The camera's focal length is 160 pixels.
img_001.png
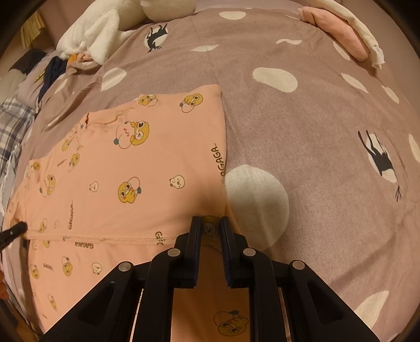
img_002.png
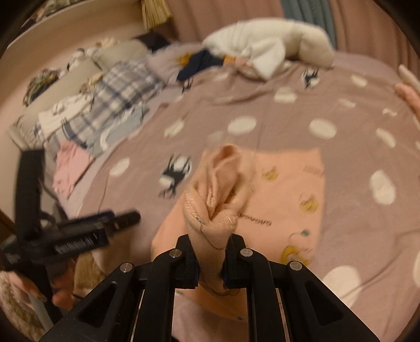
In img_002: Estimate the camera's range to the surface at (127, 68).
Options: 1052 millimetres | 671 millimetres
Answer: 671 millimetres
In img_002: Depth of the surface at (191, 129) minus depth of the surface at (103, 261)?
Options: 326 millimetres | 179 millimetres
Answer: 179 millimetres
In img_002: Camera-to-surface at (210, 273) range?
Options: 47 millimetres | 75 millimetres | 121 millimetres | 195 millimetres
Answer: 75 millimetres
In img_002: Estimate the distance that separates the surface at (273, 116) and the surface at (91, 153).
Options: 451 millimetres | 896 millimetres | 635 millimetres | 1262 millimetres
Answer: 635 millimetres
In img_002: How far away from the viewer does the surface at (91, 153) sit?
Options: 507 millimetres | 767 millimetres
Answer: 507 millimetres
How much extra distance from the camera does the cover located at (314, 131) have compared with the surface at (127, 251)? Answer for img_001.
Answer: 24 millimetres
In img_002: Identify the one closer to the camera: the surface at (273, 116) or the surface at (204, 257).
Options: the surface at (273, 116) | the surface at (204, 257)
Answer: the surface at (204, 257)
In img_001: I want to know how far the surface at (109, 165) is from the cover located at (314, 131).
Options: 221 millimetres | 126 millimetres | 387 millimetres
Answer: 221 millimetres
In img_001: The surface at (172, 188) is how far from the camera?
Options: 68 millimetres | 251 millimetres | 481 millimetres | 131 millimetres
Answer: 131 millimetres
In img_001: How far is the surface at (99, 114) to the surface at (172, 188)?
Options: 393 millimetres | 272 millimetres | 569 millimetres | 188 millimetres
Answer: 188 millimetres
